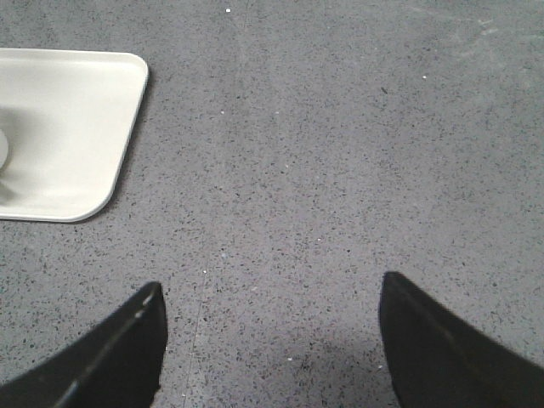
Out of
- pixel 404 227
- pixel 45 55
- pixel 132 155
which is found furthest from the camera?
pixel 45 55

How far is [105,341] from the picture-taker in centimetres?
8.3

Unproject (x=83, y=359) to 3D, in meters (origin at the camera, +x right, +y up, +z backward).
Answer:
(-0.033, -0.030, -0.076)

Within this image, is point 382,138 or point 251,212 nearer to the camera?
point 251,212

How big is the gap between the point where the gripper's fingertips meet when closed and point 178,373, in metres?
0.221

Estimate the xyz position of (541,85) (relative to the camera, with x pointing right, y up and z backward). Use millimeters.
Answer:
(305, 122, -473)

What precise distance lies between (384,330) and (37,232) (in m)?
0.344

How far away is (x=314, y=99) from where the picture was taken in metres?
0.459

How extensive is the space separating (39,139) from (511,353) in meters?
0.452

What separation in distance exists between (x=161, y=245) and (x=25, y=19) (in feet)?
1.278

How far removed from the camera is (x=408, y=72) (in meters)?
0.484

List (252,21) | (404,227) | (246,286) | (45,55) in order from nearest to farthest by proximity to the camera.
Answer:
(246,286)
(404,227)
(45,55)
(252,21)

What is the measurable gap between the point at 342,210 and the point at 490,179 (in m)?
0.148

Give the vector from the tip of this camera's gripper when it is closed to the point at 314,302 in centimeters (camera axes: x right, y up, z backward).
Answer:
(3.3, -5.4, -21.6)

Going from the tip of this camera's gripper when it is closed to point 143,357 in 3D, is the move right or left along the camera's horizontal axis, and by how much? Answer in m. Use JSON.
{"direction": "left", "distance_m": 0.031}

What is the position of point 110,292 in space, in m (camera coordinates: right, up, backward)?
(-0.127, -0.079, -0.336)

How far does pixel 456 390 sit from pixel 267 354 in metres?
0.255

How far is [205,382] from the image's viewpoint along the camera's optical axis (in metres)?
0.300

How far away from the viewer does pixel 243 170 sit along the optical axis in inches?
15.94

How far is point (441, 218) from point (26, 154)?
0.398m

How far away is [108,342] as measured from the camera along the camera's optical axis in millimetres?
82

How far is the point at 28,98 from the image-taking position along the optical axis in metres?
0.456

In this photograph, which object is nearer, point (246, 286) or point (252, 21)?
point (246, 286)

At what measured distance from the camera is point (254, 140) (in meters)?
0.426

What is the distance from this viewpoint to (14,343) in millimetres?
314

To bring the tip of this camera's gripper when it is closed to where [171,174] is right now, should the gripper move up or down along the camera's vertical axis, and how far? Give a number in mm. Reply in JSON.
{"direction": "up", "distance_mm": 51}

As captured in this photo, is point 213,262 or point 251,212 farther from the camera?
point 251,212
